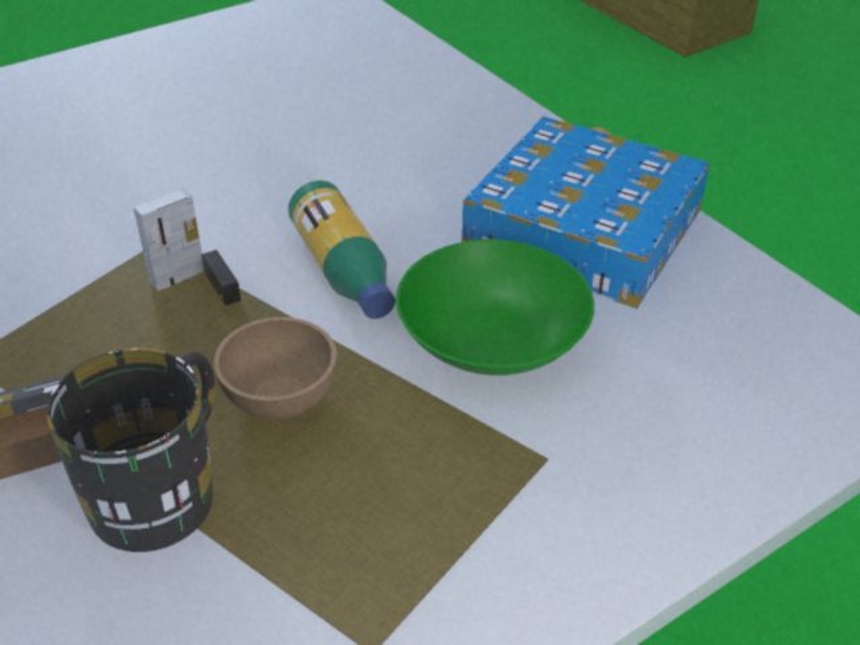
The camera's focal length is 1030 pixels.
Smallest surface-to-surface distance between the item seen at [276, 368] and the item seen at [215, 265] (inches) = 3.3
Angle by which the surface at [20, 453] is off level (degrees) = 90
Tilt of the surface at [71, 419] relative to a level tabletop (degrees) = 89
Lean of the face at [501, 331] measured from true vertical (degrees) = 90
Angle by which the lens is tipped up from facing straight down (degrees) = 49
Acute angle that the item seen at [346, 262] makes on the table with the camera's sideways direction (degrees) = 66
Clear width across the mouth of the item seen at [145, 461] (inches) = 3.8
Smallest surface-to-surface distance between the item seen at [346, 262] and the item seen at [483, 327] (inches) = 0.3
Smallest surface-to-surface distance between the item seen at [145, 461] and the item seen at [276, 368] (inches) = 0.3
